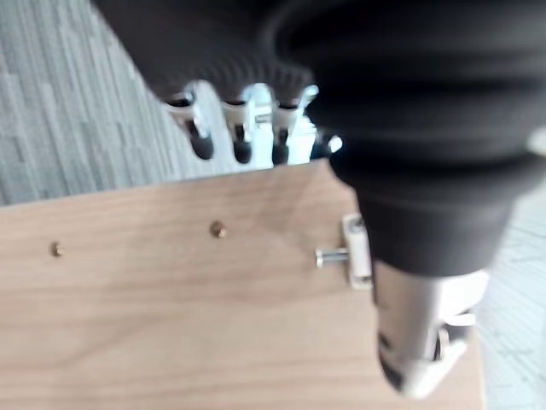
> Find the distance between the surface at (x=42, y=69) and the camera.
roughly 72.7 cm
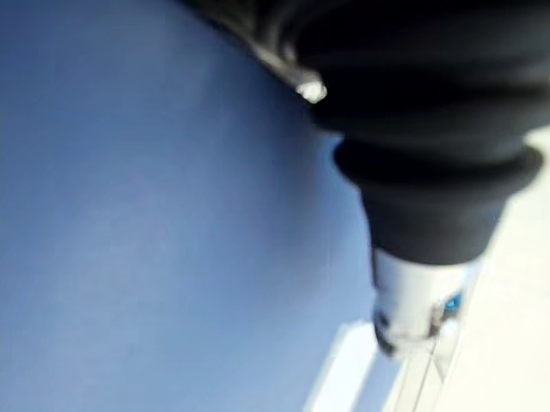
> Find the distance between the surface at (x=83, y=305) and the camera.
roughly 11.8 cm
